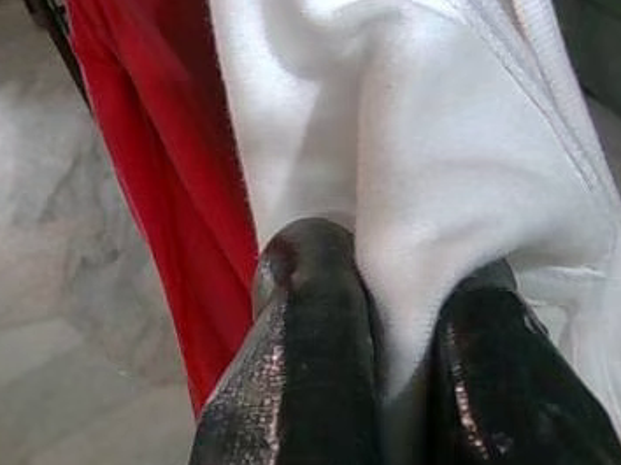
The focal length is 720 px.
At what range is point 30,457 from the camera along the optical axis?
89.3 centimetres

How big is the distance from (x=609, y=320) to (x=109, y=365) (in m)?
0.91

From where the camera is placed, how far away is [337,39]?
0.09 meters

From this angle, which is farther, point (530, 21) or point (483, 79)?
point (530, 21)

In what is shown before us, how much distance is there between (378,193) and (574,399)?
0.03m

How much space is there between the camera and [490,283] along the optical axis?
0.07m

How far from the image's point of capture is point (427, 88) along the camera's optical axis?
0.08 metres

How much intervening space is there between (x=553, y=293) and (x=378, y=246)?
1.65 inches

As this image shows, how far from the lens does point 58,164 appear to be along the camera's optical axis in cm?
125.1

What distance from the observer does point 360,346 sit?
0.07 metres

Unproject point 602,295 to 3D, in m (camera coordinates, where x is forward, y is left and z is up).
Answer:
(0.109, -0.045, -0.010)

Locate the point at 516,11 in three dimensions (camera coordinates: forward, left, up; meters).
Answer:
(0.114, -0.034, 0.036)

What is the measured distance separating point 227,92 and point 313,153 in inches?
0.67

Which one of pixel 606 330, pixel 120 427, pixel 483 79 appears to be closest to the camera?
pixel 483 79

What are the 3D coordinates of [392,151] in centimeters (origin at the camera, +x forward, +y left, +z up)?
(7.8, -0.9, 0.9)

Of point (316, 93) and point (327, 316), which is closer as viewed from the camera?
point (327, 316)

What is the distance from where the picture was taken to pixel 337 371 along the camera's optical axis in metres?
0.06

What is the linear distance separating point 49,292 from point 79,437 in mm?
254

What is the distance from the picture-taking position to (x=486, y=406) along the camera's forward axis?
60 millimetres

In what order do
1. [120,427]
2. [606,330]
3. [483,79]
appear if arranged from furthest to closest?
1. [120,427]
2. [606,330]
3. [483,79]

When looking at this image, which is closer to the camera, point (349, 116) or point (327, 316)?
point (327, 316)

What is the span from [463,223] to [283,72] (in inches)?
1.50

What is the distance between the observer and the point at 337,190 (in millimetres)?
100
